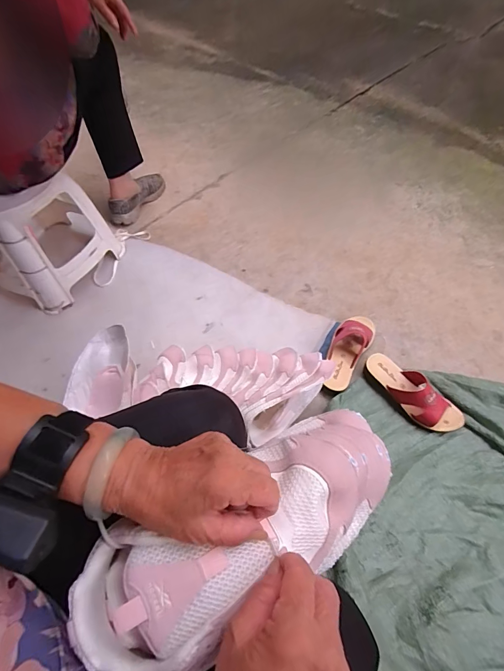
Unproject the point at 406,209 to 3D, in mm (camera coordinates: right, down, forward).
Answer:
(496, -403, 1164)

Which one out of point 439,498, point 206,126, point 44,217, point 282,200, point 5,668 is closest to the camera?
point 5,668

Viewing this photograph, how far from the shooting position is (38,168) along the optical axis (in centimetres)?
70.2

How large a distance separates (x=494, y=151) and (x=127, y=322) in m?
1.423

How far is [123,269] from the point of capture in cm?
103.2

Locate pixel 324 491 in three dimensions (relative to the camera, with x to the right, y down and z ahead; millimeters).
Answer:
(59, 127, 292)

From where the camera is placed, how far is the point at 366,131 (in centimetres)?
142.0

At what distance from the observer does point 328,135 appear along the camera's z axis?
1.436 metres

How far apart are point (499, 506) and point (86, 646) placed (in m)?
0.739

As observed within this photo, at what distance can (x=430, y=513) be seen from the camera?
0.682 meters

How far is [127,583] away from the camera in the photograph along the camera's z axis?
9.79 inches

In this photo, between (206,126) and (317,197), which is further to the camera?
(206,126)

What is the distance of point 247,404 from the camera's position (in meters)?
0.646

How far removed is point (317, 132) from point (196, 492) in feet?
5.056

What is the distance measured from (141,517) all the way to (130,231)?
3.360ft

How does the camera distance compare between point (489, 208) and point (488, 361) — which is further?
point (489, 208)

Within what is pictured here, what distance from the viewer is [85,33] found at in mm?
635

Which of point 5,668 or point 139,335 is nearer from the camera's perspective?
point 5,668

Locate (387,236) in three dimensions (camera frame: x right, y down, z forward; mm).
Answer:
(407, -297, 1091)

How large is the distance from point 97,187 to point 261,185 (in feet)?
1.918

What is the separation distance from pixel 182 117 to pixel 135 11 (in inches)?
34.56

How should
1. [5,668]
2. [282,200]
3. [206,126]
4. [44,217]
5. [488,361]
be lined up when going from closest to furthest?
1. [5,668]
2. [488,361]
3. [44,217]
4. [282,200]
5. [206,126]

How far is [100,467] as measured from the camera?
0.246 m
